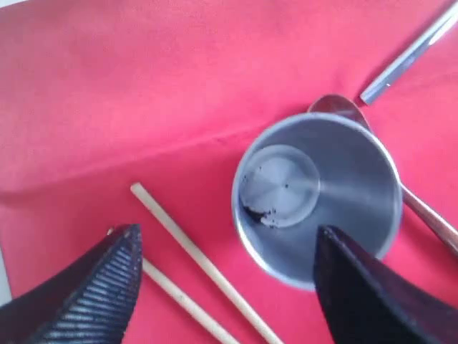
Prompt: in gripper frame, up/down to the cloth at (123, 92)? Give it in mm.
Response: 31 millimeters up.

Prompt: how far do the fingers have to go forward to get to the chopstick at (137, 189)
Give it in mm.
Response: Approximately 102 millimeters.

Prompt: teleop check: sideways distance from claw to the cup at (315, 170)? Give it in mm.
Response: 58 millimeters right.

Prompt: tcp to the cloth at (123, 92) along the approach axis, how far
Give it in mm.
Response: Approximately 120 millimeters.

Prompt: How far do I shift left or right to line up with the chopstick at (137, 189)? Give it in mm.
Response: 59 millimeters left.

Prompt: With 53 millimeters more along my pointing direction, would I still be short of the cup at (315, 170)? Answer yes or no.
Response: Yes.

